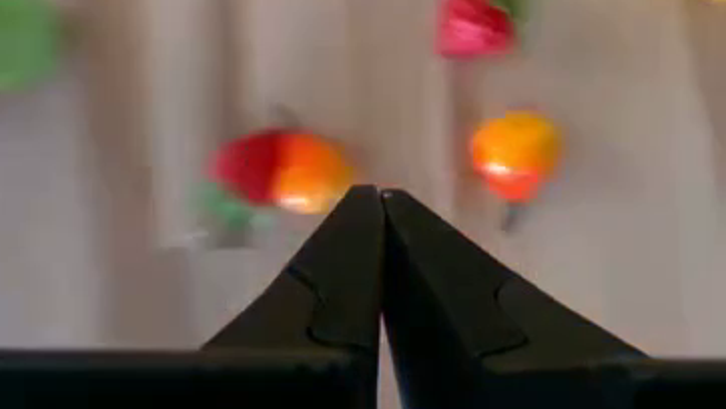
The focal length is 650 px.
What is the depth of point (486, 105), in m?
0.27
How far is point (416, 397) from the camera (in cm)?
8.1
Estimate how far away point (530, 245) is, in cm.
26.5
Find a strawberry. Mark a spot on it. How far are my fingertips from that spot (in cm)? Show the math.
Where the fingertips would meet: pixel (377, 228), depth ≈ 11.0 cm
Strawberry: pixel (480, 13), depth ≈ 24.0 cm
Ahead = object depth - fingertip depth = 24.0 - 11.0 = 13.0 cm
Right of the fingertips ≈ 5.0 cm
Down from the fingertips ≈ -5.7 cm
Distance = sqrt(ahead^2 + right^2 + down^2) = sqrt(13.0^2 + 5.0^2 + (-5.7)^2) = 15.0 cm
